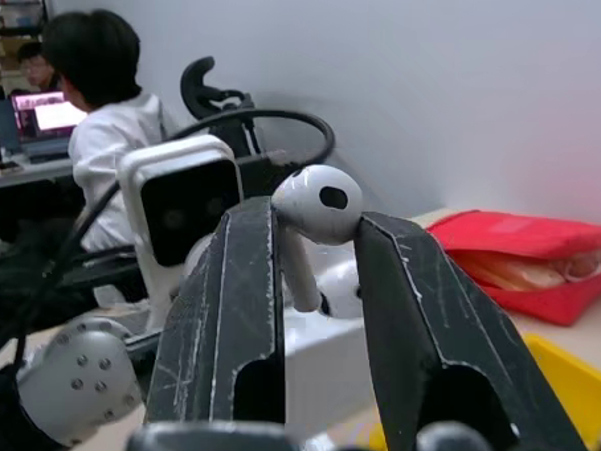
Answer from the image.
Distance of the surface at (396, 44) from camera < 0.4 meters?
No
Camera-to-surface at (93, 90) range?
About 1.129 meters
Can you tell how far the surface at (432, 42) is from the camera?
About 0.889 meters
